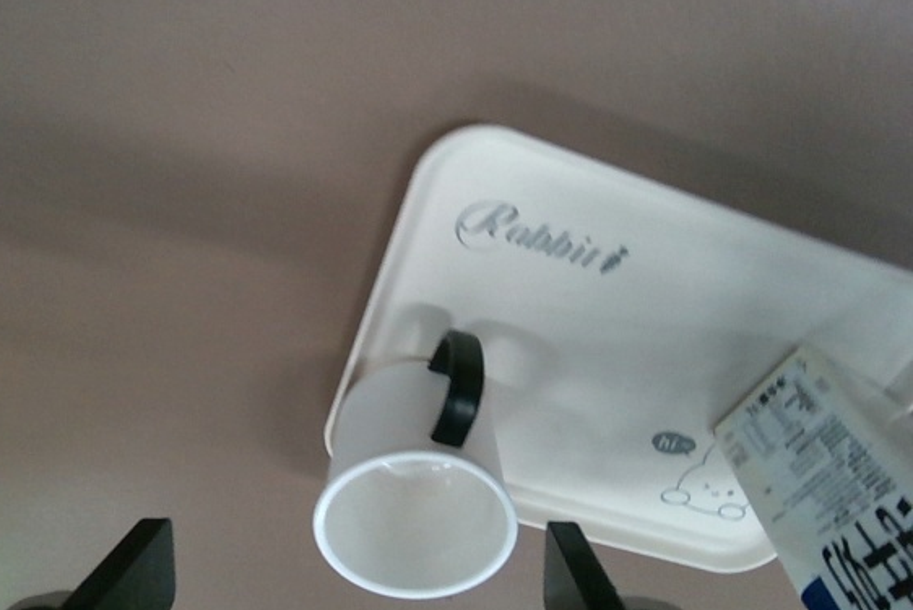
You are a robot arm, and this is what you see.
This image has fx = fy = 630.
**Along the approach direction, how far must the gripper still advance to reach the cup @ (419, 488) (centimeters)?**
approximately 20 centimeters

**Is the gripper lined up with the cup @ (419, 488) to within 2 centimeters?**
no

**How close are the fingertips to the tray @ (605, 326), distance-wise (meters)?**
approximately 0.22 meters

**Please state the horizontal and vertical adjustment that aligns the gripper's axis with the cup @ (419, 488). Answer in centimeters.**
2 centimeters right, 6 centimeters down

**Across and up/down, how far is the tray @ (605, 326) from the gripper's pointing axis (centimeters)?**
12 centimeters right, 4 centimeters up

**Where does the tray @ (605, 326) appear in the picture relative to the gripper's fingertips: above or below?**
above

